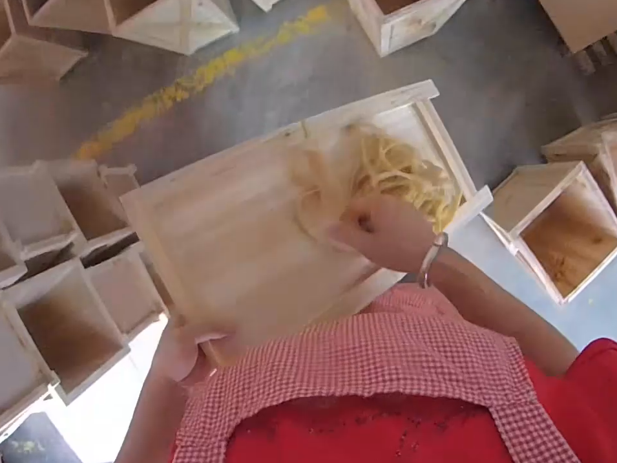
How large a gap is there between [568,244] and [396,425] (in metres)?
0.97

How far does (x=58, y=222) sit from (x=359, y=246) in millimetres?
693

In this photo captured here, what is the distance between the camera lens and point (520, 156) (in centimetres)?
115.7

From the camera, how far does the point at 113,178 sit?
105.3 cm

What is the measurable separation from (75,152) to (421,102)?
4.416ft

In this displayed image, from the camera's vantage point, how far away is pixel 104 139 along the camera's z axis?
4.380 feet

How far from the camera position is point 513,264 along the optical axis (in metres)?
1.24

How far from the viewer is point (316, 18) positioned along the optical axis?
1156 millimetres

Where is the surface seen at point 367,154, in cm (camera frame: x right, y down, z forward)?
(7.3, -9.6, 48.5)

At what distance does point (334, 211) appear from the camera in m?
0.47

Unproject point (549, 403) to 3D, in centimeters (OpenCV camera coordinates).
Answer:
(15.4, 10.9, 20.2)

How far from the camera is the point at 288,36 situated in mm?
1188

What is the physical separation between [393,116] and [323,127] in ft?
0.36

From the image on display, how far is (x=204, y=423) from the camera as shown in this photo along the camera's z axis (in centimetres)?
22.6

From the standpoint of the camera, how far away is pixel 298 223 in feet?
1.50

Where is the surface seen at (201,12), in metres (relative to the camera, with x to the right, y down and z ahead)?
(-0.297, -0.609, 0.959)

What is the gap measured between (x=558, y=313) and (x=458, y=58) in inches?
39.62

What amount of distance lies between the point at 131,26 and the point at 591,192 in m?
1.22
